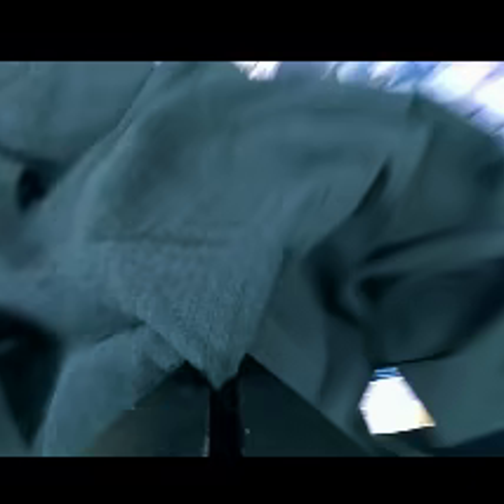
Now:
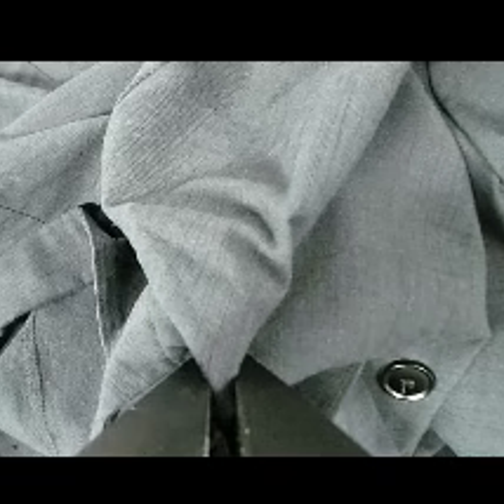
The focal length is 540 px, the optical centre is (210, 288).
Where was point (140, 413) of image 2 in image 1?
on the gripper
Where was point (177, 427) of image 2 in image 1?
on the gripper
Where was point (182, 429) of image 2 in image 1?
on the gripper
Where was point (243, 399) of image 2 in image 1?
on the gripper
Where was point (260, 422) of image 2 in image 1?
on the gripper
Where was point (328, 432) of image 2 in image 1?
on the gripper
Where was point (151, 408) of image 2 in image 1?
on the gripper
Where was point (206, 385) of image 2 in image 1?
on the gripper
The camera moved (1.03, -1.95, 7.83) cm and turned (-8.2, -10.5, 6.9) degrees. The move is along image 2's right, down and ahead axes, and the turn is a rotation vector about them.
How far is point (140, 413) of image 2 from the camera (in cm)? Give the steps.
Match in image 1: it moves with the camera, so can't triangulate
Depth ≈ 11.5 cm
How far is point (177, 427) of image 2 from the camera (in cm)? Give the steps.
Match in image 1: it moves with the camera, so can't triangulate
Depth ≈ 10.9 cm
